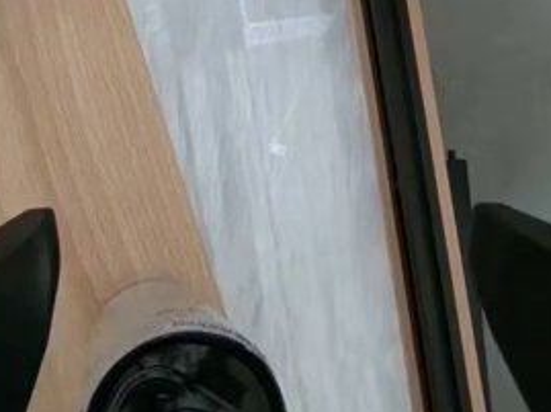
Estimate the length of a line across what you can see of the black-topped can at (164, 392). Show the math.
Real span: about 4.7 cm
Edges: (89, 392), (279, 392)
Span in pixels = 279 - 89 = 190 px
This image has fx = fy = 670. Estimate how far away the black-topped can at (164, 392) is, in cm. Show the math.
Distance from the camera = focal length * real span / span in pixels = 670 * 4.7 / 190 = 16.6 cm
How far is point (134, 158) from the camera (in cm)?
32.8
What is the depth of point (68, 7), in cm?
33.4
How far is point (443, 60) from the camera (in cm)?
130.4
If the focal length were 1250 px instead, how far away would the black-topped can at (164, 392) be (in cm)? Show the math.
Distance from the camera = focal length * real span / span in pixels = 1250 * 4.7 / 190 = 30.9 cm
